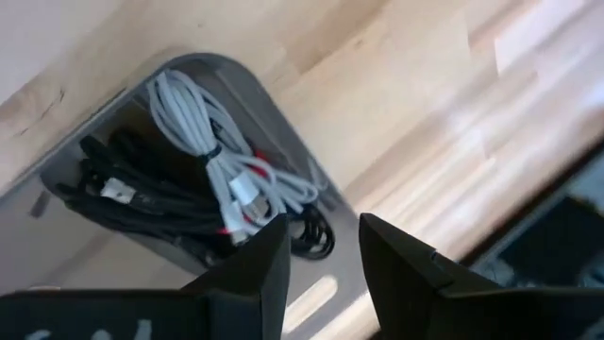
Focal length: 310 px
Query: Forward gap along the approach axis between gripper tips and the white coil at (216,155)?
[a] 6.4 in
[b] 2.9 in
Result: b
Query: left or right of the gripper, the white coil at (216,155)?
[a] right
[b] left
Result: b
